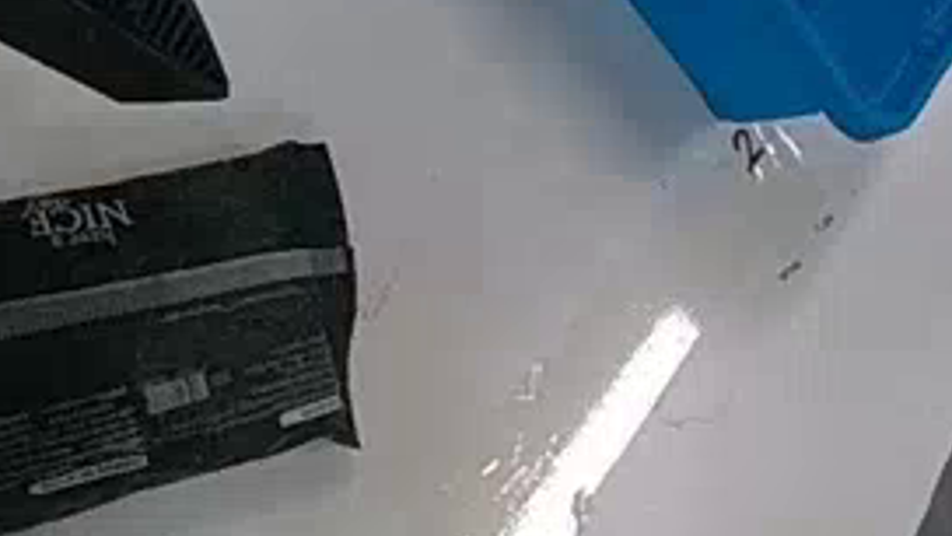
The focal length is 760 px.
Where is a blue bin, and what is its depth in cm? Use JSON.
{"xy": [848, 8], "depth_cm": 33.6}
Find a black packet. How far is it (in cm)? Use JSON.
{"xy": [113, 331], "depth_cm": 17.3}
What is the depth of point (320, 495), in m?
0.23
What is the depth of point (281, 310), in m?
0.20
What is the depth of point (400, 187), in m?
0.25
